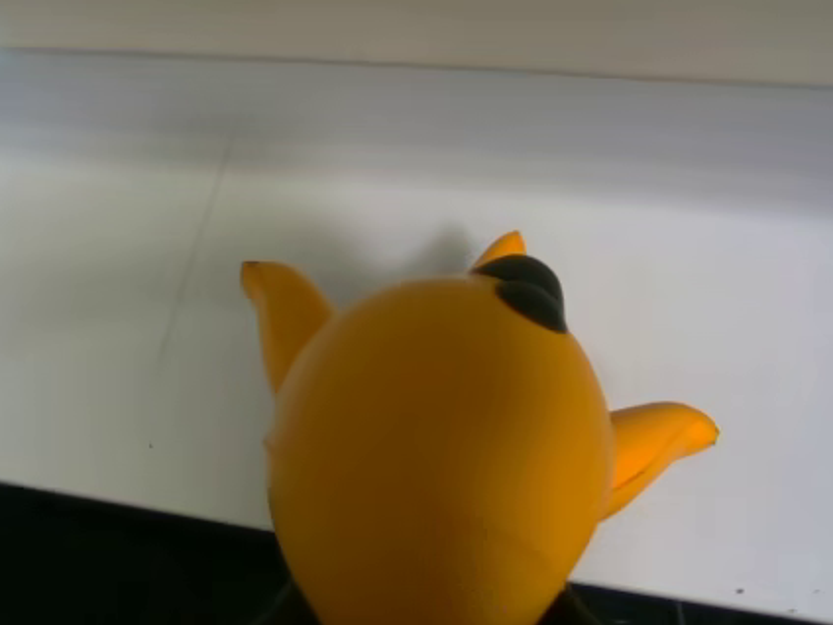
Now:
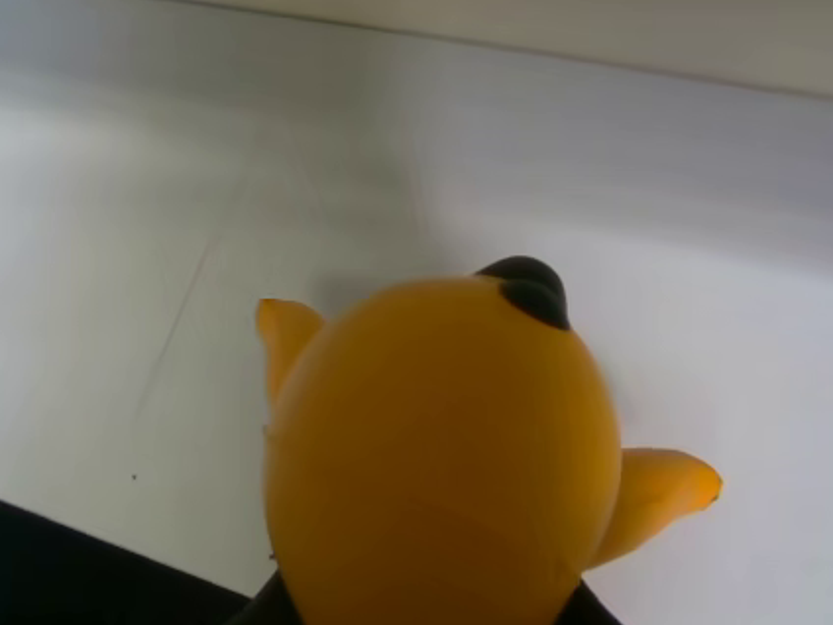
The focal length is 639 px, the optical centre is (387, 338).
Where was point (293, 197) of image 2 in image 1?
[266, 203]
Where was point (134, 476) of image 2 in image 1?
[151, 446]
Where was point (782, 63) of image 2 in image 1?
[643, 65]
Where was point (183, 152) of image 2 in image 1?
[164, 177]
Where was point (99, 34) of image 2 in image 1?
[75, 89]
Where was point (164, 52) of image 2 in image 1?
[136, 98]
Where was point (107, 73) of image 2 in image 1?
[86, 120]
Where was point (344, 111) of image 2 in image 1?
[301, 131]
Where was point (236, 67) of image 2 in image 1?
[203, 105]
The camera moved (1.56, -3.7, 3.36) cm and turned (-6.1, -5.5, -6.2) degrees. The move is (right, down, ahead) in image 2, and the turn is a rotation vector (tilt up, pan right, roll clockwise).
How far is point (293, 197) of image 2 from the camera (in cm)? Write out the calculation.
Same point in image 1: (266, 203)
Lens distortion: small
Corrected for the turn = (266, 203) rotated by (6.1, 5.5, 6.2) degrees = (345, 123)
Shift in y = 123 - 197 = -74 px
Pixels from centre = 123 - 338 = -215 px
Depth = (focal length * move down - pixels from centre * move ahead) / shift = (639 * (-3.7) - (-215) * 3.36) / (-74) = (-2364.3 - (-722.4)) / (-74) = -1641.9 / (-74) = 22.2 cm
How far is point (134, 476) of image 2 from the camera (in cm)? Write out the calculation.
Same point in image 1: (151, 446)
Lens distortion: small
Corrected for the turn = (151, 446) rotated by (6.1, 5.5, 6.2) degrees = (214, 353)
Shift in y = 353 - 476 = -123 px
Pixels from centre = 353 - 338 = 15 px
Depth = (focal length * move down - pixels from centre * move ahead) / shift = (639 * (-3.7) - 15 * 3.36) / (-123) = (-2364.3 - 50.4) / (-123) = -2414.7 / (-123) = 19.6 cm
